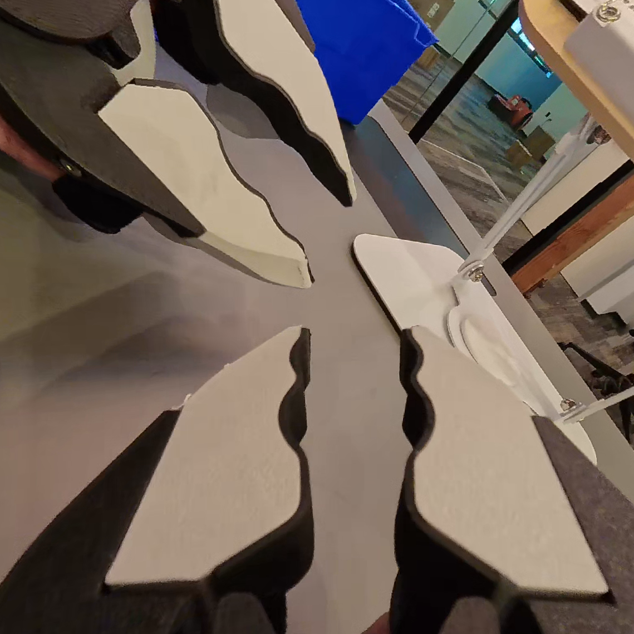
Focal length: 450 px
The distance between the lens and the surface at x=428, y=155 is 133.7 inches.
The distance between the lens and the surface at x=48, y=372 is 6.0 inches.
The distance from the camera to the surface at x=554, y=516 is 2.6 inches.
